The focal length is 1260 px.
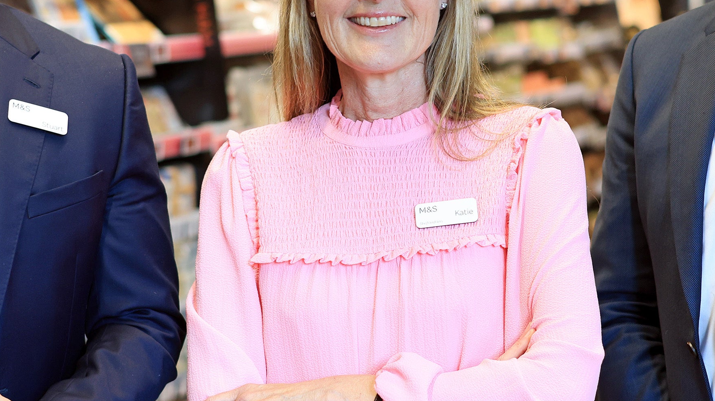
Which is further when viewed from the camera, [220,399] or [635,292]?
[635,292]

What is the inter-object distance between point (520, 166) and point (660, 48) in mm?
599

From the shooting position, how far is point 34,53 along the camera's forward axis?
6.87 ft

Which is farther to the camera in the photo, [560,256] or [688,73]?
[688,73]

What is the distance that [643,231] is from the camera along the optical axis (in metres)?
2.29

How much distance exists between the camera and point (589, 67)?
8.46 meters

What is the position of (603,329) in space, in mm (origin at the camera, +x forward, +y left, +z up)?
(2285, -444, -231)

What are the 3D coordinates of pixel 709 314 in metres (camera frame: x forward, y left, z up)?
(2.11, -0.59, -0.19)

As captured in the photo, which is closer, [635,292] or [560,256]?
[560,256]

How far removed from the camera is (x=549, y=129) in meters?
1.87

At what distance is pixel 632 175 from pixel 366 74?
65 cm

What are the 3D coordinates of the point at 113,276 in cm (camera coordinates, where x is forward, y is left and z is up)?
(210, 40, -12)

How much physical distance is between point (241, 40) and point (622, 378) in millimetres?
2990

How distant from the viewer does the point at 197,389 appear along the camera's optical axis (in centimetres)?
184

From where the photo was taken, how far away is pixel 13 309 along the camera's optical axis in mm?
1975

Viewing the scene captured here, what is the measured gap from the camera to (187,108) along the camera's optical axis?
15.5ft

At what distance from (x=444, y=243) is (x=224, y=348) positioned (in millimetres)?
353

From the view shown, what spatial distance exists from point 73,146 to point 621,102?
101 cm

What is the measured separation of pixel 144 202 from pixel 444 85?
1.87 feet

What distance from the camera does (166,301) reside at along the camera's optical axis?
2175mm

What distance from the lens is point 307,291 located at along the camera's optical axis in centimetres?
184
